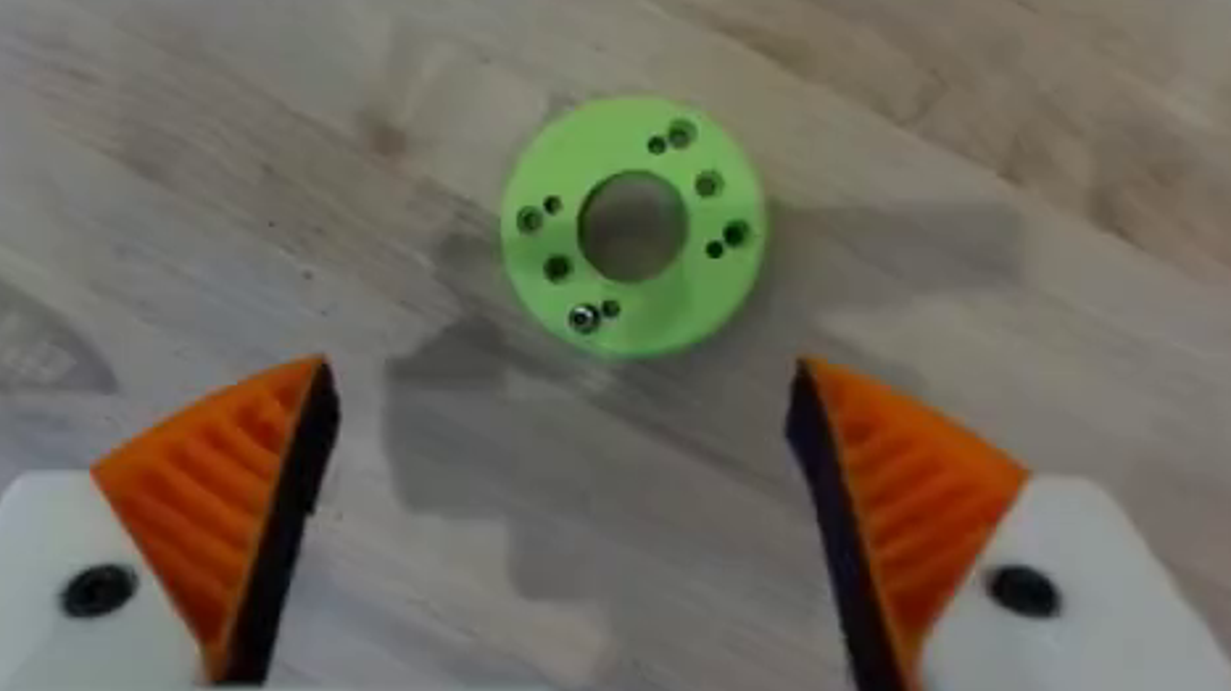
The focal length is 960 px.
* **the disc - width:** 90 millimetres.
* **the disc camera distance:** 341 millimetres.
